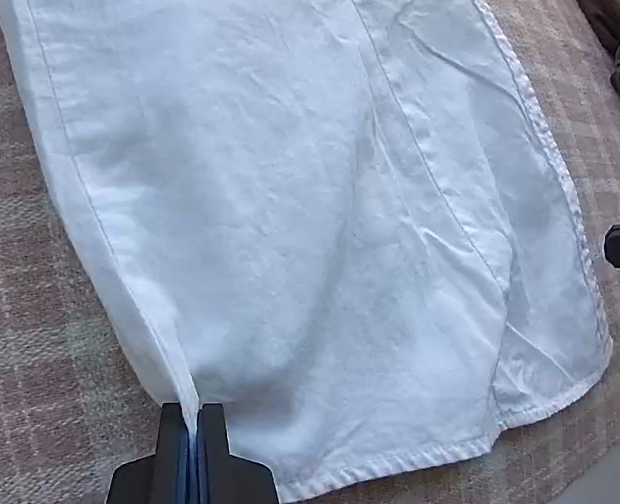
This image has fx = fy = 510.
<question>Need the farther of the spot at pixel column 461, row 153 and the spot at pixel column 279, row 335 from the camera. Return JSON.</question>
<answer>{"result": "spot at pixel column 461, row 153"}</answer>
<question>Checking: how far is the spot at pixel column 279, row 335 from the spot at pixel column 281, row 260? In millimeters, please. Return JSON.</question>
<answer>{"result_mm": 21}</answer>
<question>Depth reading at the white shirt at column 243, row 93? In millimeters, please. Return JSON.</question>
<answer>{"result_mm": 156}</answer>
